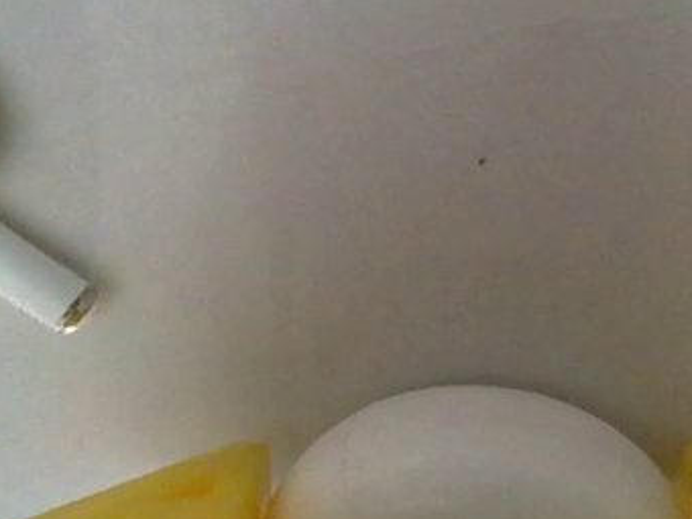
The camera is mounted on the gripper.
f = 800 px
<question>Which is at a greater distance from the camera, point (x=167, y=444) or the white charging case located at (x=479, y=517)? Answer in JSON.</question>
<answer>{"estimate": "point (x=167, y=444)"}</answer>
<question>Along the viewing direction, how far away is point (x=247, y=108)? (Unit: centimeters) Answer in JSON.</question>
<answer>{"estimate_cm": 7.8}</answer>
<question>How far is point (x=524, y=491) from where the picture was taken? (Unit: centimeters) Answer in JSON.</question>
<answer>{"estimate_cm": 7.7}</answer>
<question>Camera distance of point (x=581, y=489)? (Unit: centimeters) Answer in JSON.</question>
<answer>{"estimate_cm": 7.7}</answer>
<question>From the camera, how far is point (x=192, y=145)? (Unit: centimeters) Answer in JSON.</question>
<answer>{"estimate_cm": 8.1}</answer>
